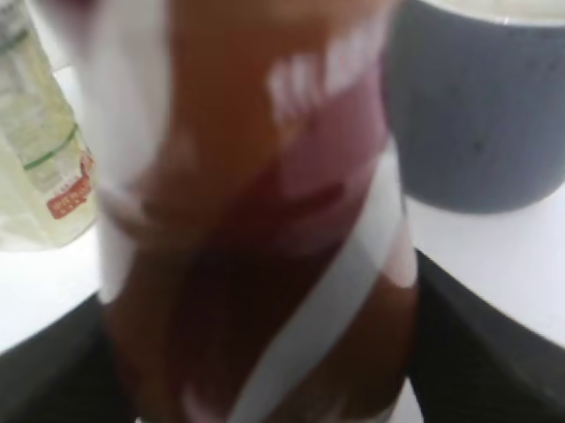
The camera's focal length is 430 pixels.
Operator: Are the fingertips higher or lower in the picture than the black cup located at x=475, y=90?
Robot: lower
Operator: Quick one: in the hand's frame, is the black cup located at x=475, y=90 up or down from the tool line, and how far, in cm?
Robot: 4.6 centimeters up
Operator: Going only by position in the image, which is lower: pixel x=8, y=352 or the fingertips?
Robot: pixel x=8, y=352
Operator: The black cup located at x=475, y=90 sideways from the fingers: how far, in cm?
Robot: 6.4 centimeters to the right
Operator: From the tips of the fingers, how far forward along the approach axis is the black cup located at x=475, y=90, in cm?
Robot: 4.0 centimeters
